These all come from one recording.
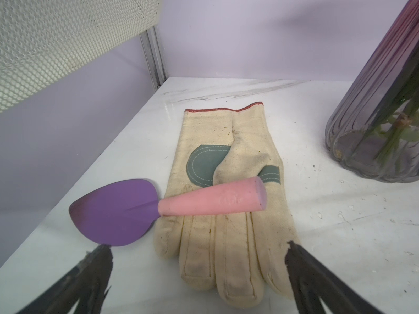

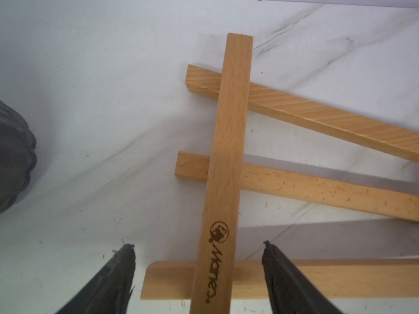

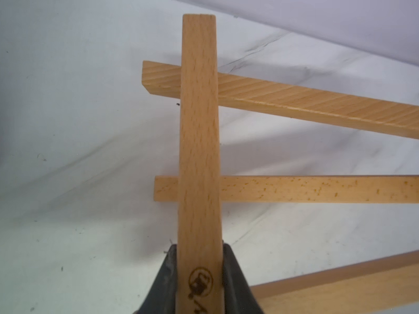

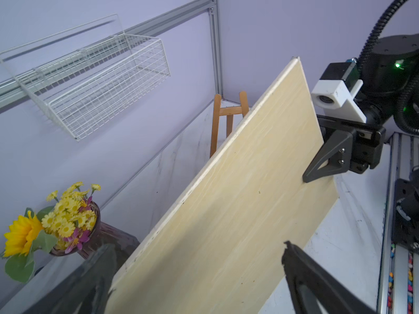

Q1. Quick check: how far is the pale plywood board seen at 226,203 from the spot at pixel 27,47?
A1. Just about 18.6 inches.

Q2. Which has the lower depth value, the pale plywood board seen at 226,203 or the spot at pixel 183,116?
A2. That's the pale plywood board seen at 226,203.

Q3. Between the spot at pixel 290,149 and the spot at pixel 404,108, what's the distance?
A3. Best guess: 8.1 inches.

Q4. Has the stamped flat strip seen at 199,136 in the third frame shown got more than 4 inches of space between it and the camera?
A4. No

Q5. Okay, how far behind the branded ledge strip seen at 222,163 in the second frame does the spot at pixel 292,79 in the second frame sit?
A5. I'd say 3.0 inches.

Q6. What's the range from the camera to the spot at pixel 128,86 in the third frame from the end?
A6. Approximately 6.7 inches.

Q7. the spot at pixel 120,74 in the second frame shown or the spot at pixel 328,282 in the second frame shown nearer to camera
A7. The spot at pixel 328,282 in the second frame shown is the nearer one.

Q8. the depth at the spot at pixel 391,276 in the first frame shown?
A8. Maybe 5.6 inches.

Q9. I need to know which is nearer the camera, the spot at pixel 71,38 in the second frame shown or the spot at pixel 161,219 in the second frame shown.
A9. the spot at pixel 161,219 in the second frame shown

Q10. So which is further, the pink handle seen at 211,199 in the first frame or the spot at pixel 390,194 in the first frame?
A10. The spot at pixel 390,194 in the first frame is more distant.

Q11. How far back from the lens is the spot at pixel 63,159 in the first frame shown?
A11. 10.0 inches.

